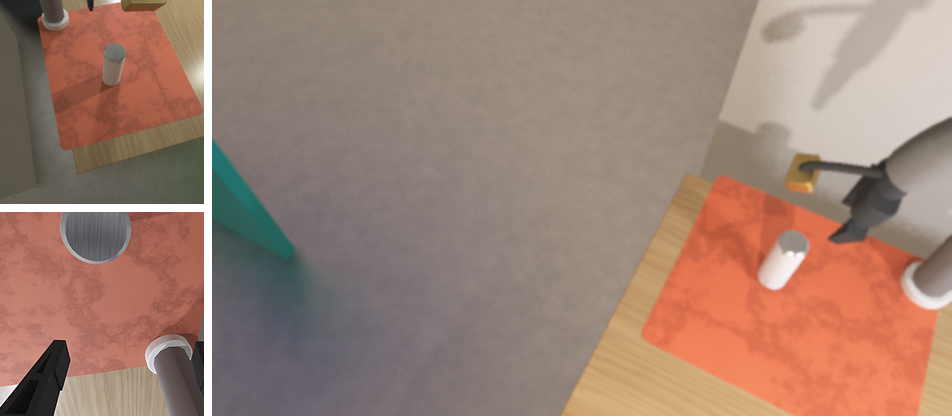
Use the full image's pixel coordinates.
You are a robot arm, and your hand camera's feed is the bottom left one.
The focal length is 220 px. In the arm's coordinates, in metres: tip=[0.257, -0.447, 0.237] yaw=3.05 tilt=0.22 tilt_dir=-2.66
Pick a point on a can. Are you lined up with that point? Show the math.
Can: at (94, 226)
Where the gripper would land: (102, 239)
Gap right in the image ≈ -0.012 m
Gap up in the image ≈ 0.047 m
Image right, in the arm's axes = (cos(yaw), sin(yaw)) = (cos(3.05), sin(3.05)) = (-0.996, 0.091)
Image up, in the arm's axes = (-sin(yaw), cos(yaw)) = (-0.091, -0.996)
Move = gap right × image right + gap up × image up = -0.012 × (-0.996, 0.091) + 0.047 × (-0.091, -0.996) = (0.008, -0.048) m
New position = tip + move = (0.257, -0.447) + (0.008, -0.048) = (0.265, -0.495) m
Length of the move = √(0.008² + (-0.048)²) = 0.049 m
Lined up (within 0.02 m)? 0.049 ≥ 0.02, so no
